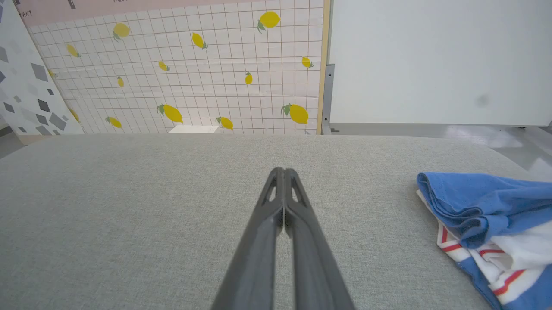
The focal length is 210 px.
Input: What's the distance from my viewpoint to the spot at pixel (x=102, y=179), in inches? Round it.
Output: 13
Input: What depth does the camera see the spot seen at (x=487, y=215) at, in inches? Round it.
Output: 7
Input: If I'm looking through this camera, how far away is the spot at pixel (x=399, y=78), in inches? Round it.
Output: 38
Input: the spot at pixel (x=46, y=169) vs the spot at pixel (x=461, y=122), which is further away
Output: spot at pixel (x=461, y=122)
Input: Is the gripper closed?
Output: Yes, the tips of its fingers are together.
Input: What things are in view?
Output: A gripper, a speckled grey tabletop, a crumpled blue, white and red cloth, a lemon-patterned backdrop and a white panel are in view.
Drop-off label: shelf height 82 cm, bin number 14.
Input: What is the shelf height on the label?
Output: 82 cm
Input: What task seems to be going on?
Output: The robot seems to be getting ready to handle or fold cloth on a table.
